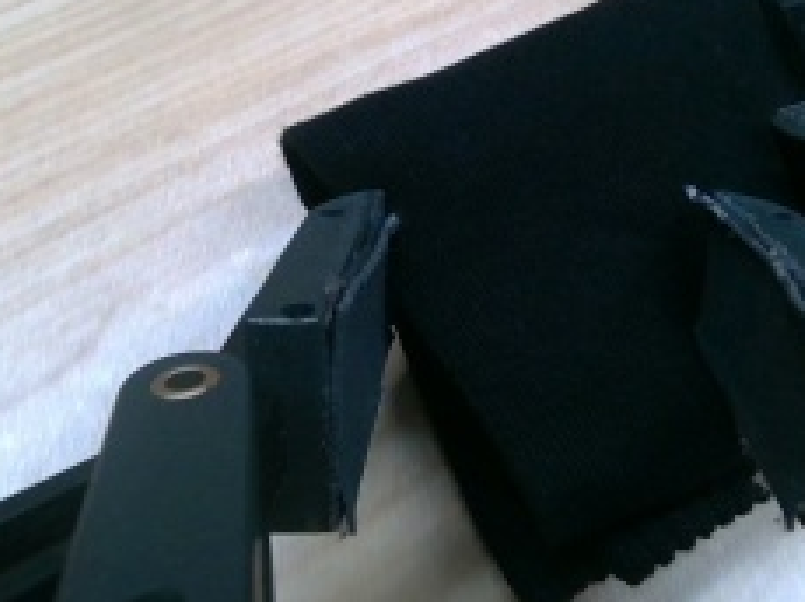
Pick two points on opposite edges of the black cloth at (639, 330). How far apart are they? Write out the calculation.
Real span ≈ 6.9 cm
Edges: (521, 41), (719, 523)
Apparent span = √((719 − 521)² + (523 − 41)²) = 521 px
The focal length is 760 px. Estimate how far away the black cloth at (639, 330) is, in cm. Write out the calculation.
Distance from the camera = focal length × real span ÷ apparent span = 760 × 6.9 ÷ 521 = 10.1 cm
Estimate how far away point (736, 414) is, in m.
0.087
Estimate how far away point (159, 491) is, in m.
0.054
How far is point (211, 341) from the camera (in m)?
0.114
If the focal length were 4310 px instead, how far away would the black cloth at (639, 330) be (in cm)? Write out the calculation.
Distance from the camera = focal length × real span ÷ apparent span = 4310 × 6.9 ÷ 521 = 57.1 cm
